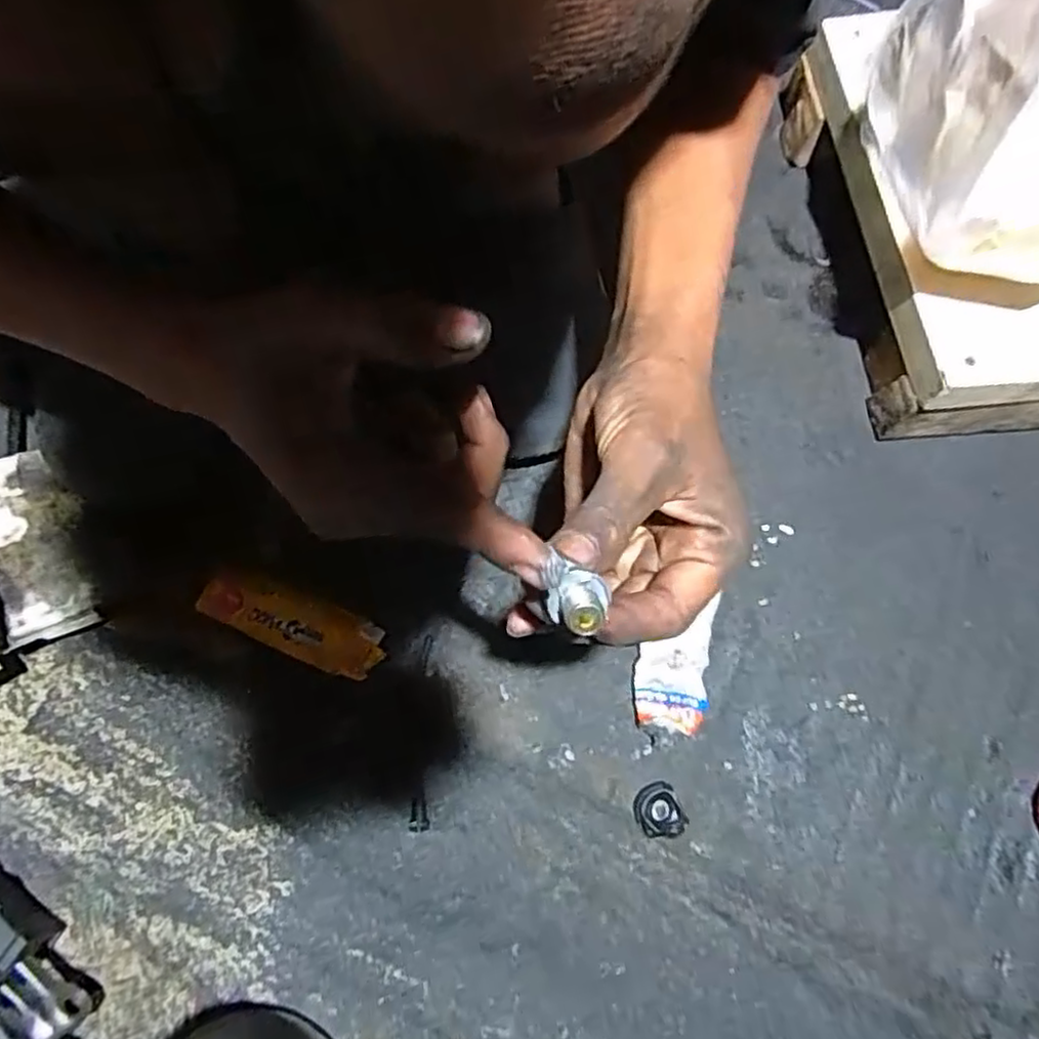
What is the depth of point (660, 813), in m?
0.42
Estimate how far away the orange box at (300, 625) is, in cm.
44.2
